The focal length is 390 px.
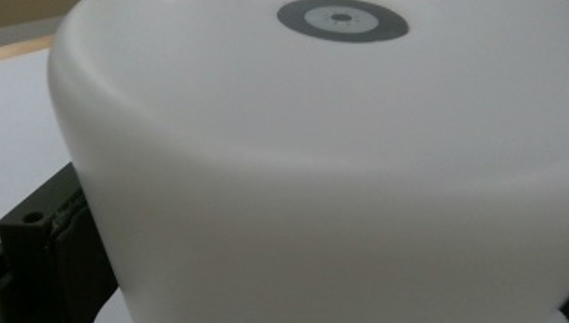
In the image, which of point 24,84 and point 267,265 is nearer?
point 267,265

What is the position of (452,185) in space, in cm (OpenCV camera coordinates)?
(1.8, 0.3, 4.3)

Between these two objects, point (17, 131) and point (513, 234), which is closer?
point (513, 234)

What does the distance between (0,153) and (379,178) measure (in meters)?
0.279

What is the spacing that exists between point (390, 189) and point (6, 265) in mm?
68

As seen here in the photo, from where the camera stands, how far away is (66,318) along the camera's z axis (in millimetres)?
73

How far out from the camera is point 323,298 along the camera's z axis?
0.049 m

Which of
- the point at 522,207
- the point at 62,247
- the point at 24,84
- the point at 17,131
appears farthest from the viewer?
the point at 24,84

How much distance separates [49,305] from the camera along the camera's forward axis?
71 mm

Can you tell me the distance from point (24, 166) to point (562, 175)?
272mm

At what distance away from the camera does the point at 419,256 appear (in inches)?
1.75

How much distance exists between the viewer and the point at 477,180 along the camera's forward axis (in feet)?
0.143

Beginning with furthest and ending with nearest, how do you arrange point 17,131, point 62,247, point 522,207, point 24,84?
point 24,84
point 17,131
point 62,247
point 522,207

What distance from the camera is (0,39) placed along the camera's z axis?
1323mm

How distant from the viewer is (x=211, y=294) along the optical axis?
0.054 metres

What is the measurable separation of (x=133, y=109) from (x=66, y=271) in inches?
1.53

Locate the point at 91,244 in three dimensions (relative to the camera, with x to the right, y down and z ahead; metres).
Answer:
(-0.037, 0.016, 0.073)

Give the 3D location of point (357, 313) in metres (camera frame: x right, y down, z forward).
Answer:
(0.009, 0.019, 0.051)

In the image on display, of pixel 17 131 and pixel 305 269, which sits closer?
pixel 305 269

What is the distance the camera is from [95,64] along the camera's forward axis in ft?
0.178

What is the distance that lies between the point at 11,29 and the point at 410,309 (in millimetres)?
1680

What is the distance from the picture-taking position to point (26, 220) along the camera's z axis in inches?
2.62

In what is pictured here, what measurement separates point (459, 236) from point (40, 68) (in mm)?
395
